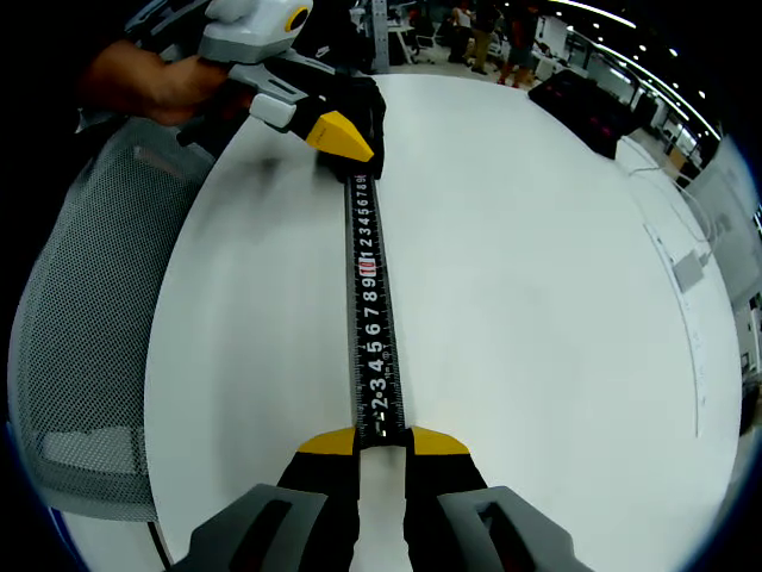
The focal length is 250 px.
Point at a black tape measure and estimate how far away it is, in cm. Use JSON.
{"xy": [374, 360], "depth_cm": 11.9}
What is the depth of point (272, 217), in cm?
18.8
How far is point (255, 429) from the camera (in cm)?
12.4
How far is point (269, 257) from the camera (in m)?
0.17
